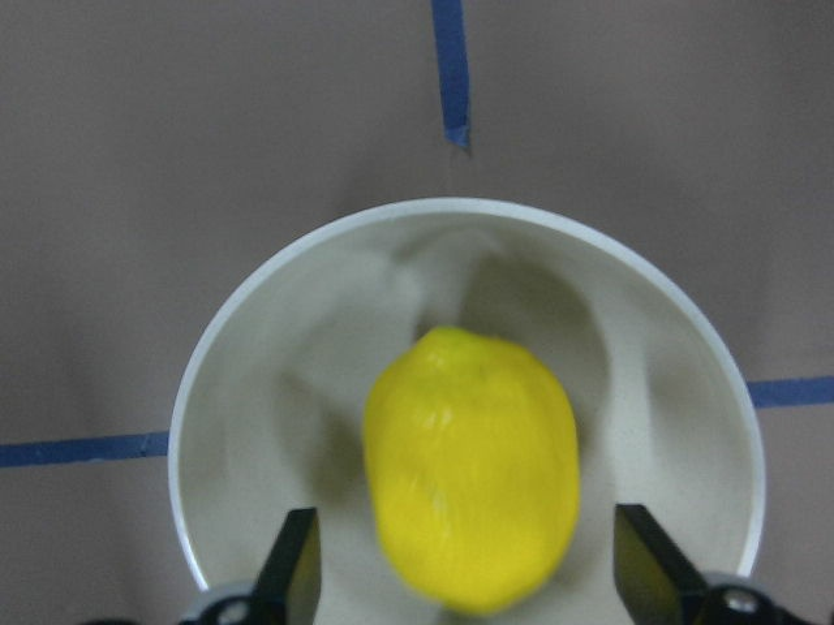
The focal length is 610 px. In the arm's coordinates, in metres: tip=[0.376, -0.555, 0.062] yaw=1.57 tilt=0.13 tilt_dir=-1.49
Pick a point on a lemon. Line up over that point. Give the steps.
Lemon: pixel (472, 469)
Going straight down, the gripper lands at: (465, 517)
Offset right in the image ≈ 0.002 m
Offset up in the image ≈ 0.013 m
Image right, in the arm's axes = (cos(yaw), sin(yaw)) = (cos(1.57), sin(1.57)) = (0.001, 1.000)
Image up, in the arm's axes = (-sin(yaw), cos(yaw)) = (-1.000, 0.001)
Move = offset right × image right + offset up × image up = 0.002 × (0.001, 1.000) + 0.013 × (-1.000, 0.001) = (-0.013, 0.002) m
Goal = tip + move = (0.376, -0.555) + (-0.013, 0.002) = (0.363, -0.553) m
Distance to move = √((-0.013)² + 0.002²) = 0.013 m
Lined up before the move (within 0.02 m)? 0.013 < 0.02, so yes
